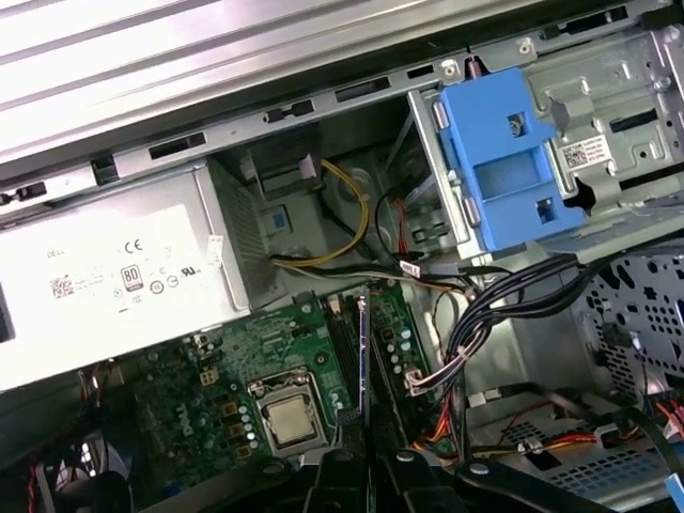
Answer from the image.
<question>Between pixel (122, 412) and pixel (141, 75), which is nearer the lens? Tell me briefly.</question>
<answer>That would be pixel (141, 75).</answer>
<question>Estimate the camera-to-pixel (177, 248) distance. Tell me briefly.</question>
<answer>The depth is 0.207 meters.</answer>
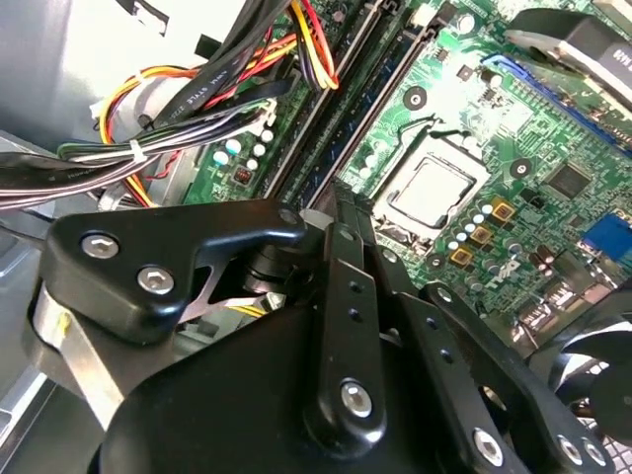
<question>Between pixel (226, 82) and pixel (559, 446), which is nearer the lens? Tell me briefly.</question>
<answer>That would be pixel (559, 446).</answer>
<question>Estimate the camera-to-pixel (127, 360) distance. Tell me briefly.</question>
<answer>The depth is 0.066 meters.</answer>
